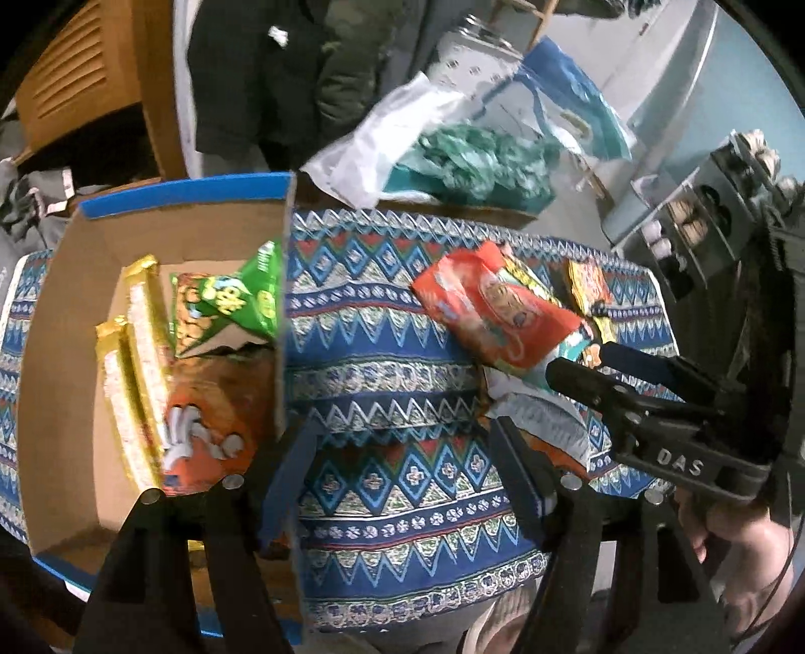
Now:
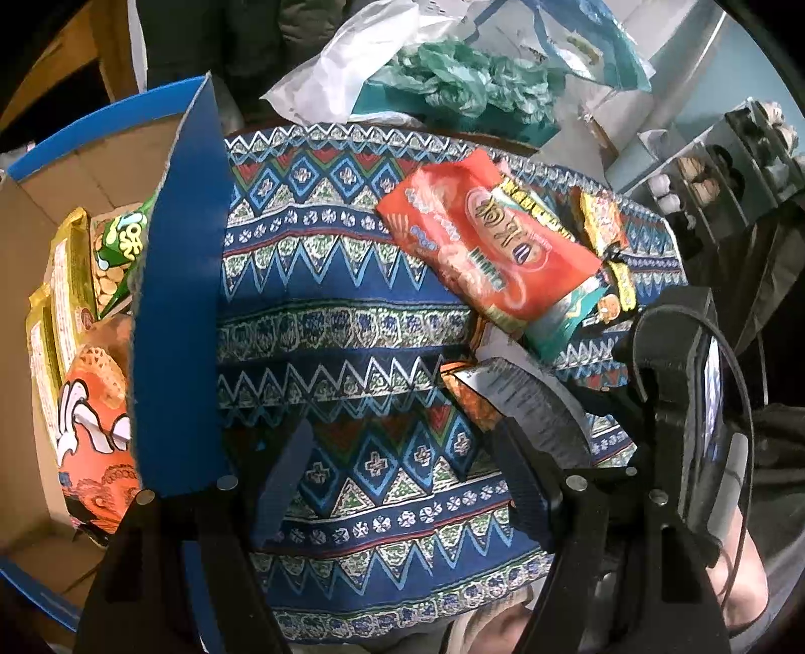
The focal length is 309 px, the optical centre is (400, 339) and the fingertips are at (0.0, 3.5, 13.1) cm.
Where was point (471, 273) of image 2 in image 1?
[482, 335]
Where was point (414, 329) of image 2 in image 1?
[441, 378]
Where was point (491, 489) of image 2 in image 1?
[500, 499]
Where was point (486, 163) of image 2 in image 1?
[494, 251]
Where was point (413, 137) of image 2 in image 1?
[436, 223]
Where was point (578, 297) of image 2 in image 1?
[565, 349]
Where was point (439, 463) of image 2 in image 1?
[460, 476]
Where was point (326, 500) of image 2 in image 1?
[378, 502]
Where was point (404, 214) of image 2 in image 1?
[433, 291]
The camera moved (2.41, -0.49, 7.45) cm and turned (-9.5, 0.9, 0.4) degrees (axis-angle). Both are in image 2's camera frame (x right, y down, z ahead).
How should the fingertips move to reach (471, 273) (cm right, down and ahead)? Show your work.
Same point in image 1: (482, 335)
Lens distortion: too large to triangulate
Depth ≈ 21.2 cm
Right of the camera ≈ 5.0 cm
Down from the camera ≈ -4.7 cm
From the fingertips = (right, down, depth) - fingertips = (5.0, -4.7, 21.2) - (0.0, 3.5, 13.1) = (5.0, -8.2, 8.1) cm
Between the fingers? no
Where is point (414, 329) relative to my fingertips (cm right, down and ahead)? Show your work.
Same point in image 1: (441, 378)
Lens distortion: small
With the camera's turn undone = (441, 378) rotated by (9.5, -0.9, -0.4) degrees = (436, 326)
Disparity in x = 436 - 414 = 22 px
Pixels from centre = 436 - 400 = 36 px
Depth = (focal length · move right - pixels from centre · move ahead) / disparity = (309 · 2.41 - 36 · 7.45) / 22 = (744.69 - 268.2) / 22 = 476.49 / 22 = 21.7 cm
Right of the camera = (x - centre x) · depth / focal length = (414 - 400) · 21.7 / 309 = 1.0 cm
Down from the camera = (y - centre y) · depth / focal length = (329 - 339) · 21.7 / 309 = -0.7 cm
From the fingertips = (right, down, depth) - fingertips = (1.0, -0.7, 21.7) - (0.0, 3.5, 13.1) = (1.0, -4.2, 8.6) cm
Between the fingers? no
